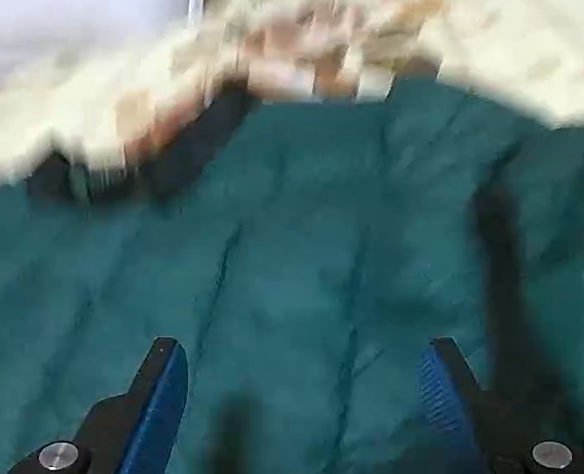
Compare the depth of the spot at pixel (287, 48) and the spot at pixel (378, 163); which is closer to the camera? Use a full sentence.
=> Looking at the spot at pixel (287, 48) and the spot at pixel (378, 163), what sits nearer the lens is the spot at pixel (378, 163).
Find the difference in distance from the camera, the spot at pixel (121, 81) versus the spot at pixel (58, 357). Use a full sentence.
=> The depth of the spot at pixel (121, 81) exceeds that of the spot at pixel (58, 357) by 280 millimetres.
The spot at pixel (275, 325) nearer to the lens than the spot at pixel (306, 236)?
=> Yes
Does the gap between the lens and the spot at pixel (395, 322) exceed 400 millimetres?
=> No
